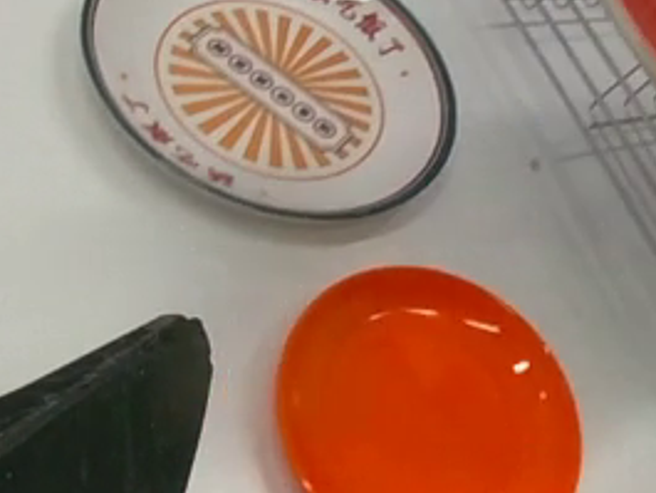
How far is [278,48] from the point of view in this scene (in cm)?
54.6

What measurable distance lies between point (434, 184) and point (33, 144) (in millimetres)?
204

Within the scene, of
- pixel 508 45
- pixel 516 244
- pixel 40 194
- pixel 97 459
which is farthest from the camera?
pixel 508 45

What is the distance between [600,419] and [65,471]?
0.42m

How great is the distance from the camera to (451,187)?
1.779 ft

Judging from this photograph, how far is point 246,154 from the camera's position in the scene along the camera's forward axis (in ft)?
1.64

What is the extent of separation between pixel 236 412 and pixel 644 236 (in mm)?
283

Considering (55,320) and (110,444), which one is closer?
(110,444)

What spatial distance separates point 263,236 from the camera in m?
0.48

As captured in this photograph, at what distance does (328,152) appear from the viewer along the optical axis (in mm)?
519

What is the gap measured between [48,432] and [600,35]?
62.9 centimetres

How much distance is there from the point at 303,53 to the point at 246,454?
0.23 meters

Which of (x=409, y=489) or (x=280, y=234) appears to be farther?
(x=280, y=234)

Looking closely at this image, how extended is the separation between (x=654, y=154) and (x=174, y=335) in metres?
0.54

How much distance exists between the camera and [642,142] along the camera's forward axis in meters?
0.62

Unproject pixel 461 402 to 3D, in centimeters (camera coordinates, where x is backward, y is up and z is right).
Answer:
(-46.2, -7.4, 6.4)

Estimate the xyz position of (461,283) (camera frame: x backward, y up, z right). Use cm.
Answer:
(-48.8, -1.9, 6.8)

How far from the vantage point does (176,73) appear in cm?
51.2

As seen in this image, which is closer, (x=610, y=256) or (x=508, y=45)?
(x=610, y=256)

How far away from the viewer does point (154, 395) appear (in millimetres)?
135

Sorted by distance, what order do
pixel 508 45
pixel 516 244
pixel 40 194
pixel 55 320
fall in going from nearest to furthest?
pixel 55 320
pixel 40 194
pixel 516 244
pixel 508 45

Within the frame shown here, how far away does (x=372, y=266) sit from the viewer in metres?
0.49

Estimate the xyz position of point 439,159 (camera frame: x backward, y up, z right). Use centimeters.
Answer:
(-52.0, 4.7, 6.1)
